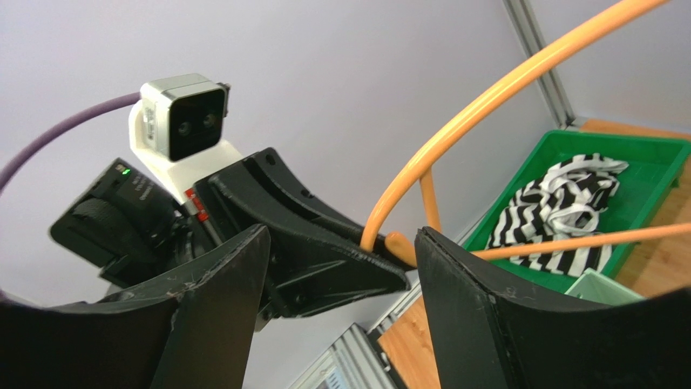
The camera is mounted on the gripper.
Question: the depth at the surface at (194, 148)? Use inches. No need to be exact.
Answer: 8in or so.

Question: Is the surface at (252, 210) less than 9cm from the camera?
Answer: no

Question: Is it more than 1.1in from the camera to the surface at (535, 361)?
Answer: yes

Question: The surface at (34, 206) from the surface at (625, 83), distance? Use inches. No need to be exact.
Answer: roughly 42in

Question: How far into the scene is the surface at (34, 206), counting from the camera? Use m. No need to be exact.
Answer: Estimated at 0.53m.

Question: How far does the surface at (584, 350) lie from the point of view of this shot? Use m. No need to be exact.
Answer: Somewhere near 0.05m.

